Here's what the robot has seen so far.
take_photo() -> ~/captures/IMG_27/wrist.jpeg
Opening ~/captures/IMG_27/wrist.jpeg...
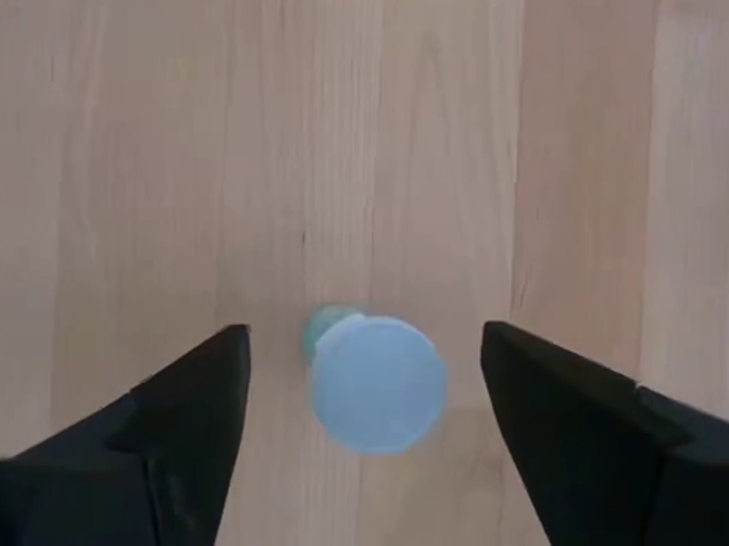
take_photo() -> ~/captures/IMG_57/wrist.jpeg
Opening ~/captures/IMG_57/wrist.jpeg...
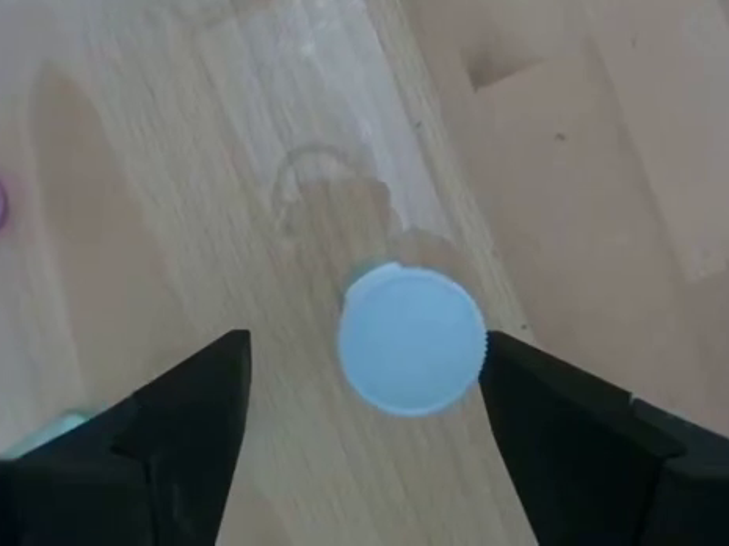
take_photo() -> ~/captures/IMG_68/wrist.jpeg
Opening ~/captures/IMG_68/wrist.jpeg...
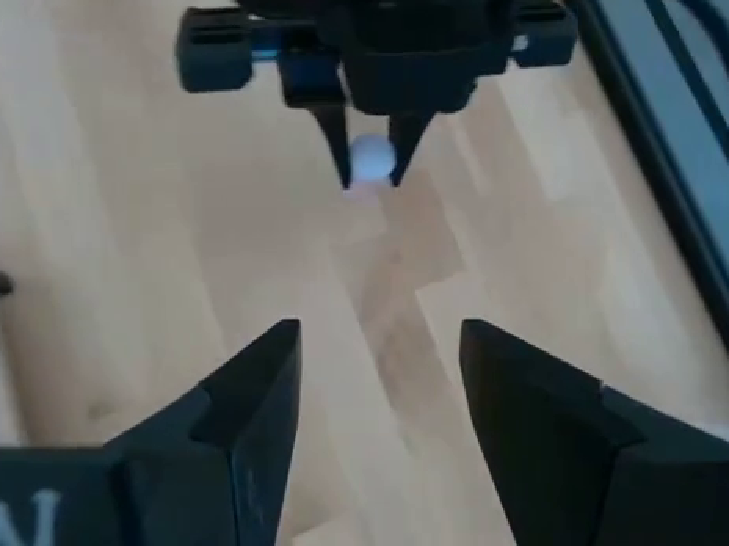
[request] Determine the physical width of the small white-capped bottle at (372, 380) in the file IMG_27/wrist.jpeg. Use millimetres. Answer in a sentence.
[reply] Edge to edge, the small white-capped bottle at (372, 380) in the file IMG_27/wrist.jpeg spans 26 mm.
